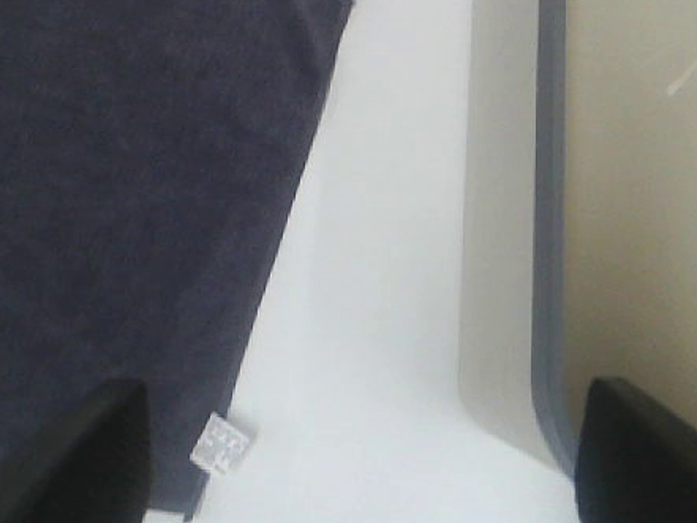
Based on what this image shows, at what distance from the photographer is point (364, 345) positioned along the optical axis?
45.5 centimetres

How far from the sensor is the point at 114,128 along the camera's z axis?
0.463m

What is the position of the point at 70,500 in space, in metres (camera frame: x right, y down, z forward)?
(-0.031, 0.027, 0.092)

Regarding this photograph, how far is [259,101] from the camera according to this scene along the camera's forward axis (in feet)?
1.552

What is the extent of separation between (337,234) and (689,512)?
0.381 metres

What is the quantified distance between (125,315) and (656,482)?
0.386 m

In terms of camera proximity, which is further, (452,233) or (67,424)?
(452,233)

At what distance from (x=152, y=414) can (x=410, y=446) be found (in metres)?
0.143

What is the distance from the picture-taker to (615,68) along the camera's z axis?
0.485m

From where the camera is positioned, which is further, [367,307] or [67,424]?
[367,307]

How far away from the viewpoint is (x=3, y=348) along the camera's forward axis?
17.27 inches

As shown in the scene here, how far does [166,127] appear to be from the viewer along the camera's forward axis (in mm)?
466

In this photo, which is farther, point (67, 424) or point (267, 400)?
point (267, 400)

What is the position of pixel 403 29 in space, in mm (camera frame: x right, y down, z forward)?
(35, -145, 489)

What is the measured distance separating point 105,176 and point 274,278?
4.49 inches

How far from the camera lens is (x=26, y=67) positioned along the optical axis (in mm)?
465

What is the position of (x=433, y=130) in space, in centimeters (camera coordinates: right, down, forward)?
(5.2, -8.0, 47.9)

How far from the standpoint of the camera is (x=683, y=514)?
0.089 meters

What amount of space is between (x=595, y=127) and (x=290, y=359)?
23.1 cm

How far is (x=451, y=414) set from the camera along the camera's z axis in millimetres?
452

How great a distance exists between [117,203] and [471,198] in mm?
207
